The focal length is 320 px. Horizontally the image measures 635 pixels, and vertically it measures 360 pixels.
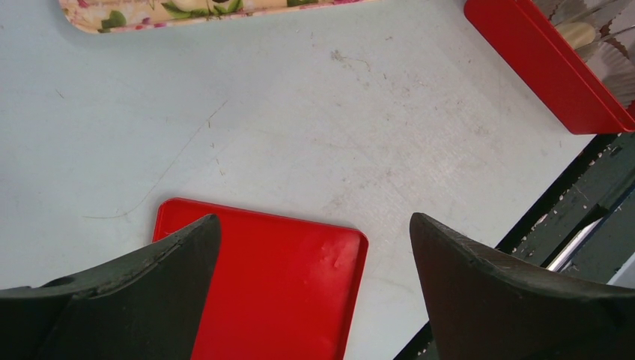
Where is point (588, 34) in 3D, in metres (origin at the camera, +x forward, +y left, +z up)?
(0.325, -0.273, 0.149)

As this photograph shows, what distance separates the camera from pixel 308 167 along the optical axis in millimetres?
317

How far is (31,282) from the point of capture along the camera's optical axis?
0.29m

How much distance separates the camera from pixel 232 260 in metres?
0.31

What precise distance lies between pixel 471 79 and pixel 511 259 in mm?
295

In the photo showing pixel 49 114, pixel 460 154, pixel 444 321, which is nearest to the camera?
pixel 444 321

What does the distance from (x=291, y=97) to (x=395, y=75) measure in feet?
0.35

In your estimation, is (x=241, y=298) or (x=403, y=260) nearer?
(x=241, y=298)

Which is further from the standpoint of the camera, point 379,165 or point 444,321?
point 379,165

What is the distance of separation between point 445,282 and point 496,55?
31.7 cm

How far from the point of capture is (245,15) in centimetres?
28.8

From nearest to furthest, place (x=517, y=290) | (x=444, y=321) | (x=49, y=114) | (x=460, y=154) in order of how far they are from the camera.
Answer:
(x=517, y=290) → (x=444, y=321) → (x=49, y=114) → (x=460, y=154)

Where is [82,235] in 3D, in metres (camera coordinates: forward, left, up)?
(0.291, 0.216, -0.050)

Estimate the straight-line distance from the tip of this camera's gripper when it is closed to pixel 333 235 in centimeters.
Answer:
18.0

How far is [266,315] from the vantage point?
32.1cm

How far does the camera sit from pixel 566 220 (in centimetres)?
36.4

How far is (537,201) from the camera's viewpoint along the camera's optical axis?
360mm

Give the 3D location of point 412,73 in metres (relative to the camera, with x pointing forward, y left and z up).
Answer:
(0.325, -0.094, 0.109)

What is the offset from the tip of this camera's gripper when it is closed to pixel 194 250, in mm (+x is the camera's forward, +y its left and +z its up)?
(-34, 43, -8)

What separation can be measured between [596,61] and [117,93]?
484 mm

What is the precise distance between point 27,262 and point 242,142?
0.22 meters

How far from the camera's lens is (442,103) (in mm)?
332

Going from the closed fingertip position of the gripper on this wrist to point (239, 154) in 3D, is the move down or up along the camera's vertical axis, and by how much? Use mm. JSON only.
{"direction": "up", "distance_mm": 42}

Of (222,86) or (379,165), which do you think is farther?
(379,165)

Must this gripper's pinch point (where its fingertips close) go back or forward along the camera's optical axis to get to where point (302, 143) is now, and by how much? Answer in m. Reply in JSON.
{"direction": "forward", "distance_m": 0.164}

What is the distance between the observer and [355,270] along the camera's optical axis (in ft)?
1.09

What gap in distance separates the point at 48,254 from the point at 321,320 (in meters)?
0.26
